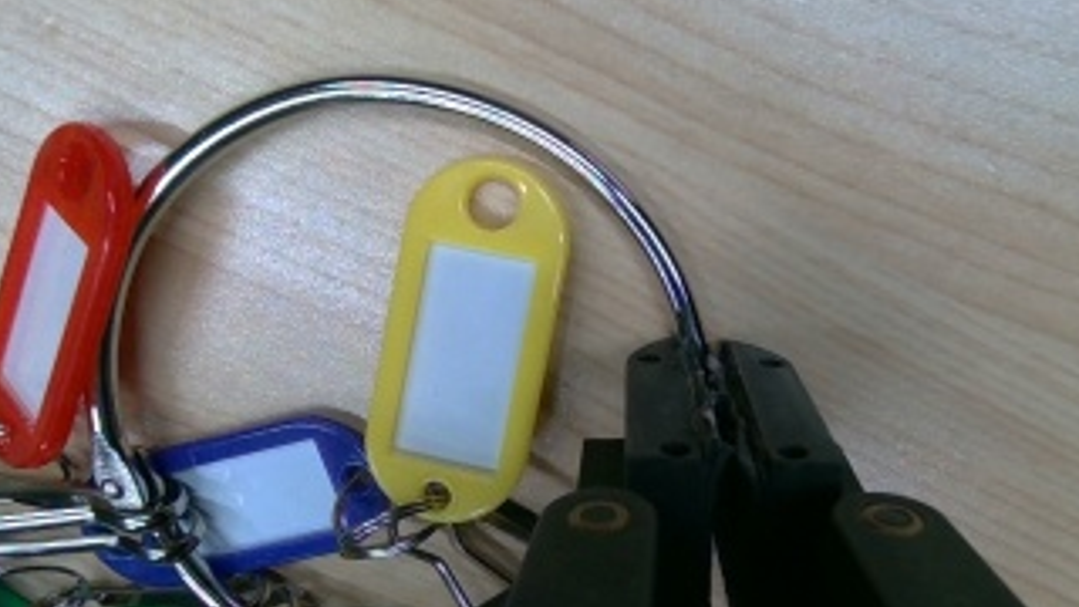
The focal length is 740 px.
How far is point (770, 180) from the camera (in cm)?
9.9
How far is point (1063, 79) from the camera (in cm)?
9.6
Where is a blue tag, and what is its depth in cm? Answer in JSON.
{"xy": [264, 473], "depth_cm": 10.9}
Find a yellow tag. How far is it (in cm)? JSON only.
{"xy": [477, 284], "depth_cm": 9.8}
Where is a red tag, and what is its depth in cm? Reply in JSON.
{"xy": [65, 261], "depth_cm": 9.5}
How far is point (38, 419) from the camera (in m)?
0.10
